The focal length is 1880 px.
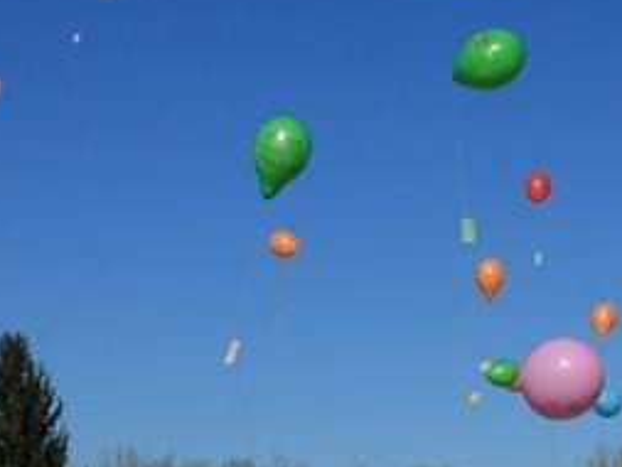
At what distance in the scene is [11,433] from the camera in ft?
140

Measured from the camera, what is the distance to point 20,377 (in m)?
43.6

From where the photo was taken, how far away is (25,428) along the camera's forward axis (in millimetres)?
42777

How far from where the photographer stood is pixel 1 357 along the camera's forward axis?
43888 mm
